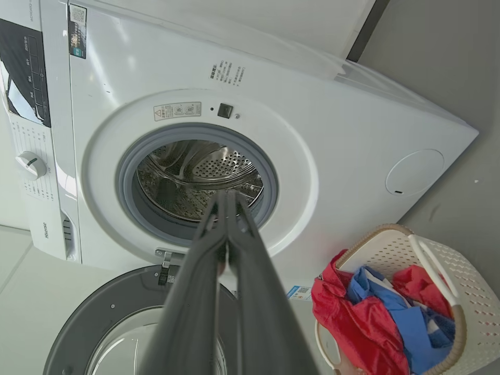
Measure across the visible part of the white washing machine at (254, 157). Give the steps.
Actual span: about 83.2 cm
Edges: (10, 124), (433, 182)
Apparent span = sqrt((433 - 10)^2 + (182 - 124)^2) = 427 px
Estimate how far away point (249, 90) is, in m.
0.40
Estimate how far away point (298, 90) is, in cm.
39.6
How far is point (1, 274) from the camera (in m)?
1.29
